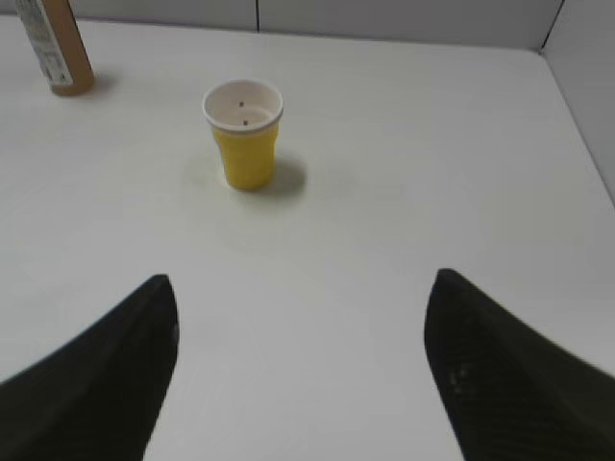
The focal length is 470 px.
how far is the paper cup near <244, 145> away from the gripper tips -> 0.304 metres.
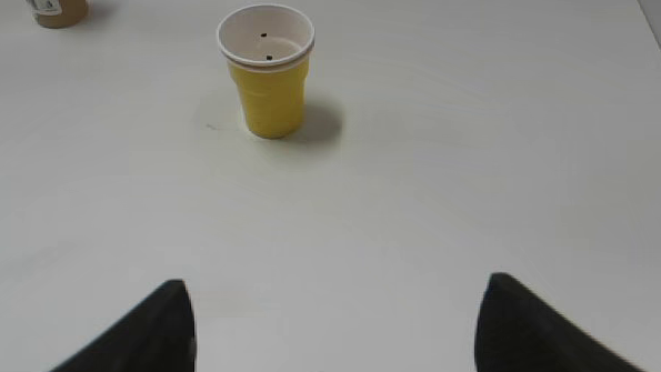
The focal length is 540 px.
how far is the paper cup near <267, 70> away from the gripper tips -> 0.292 metres.
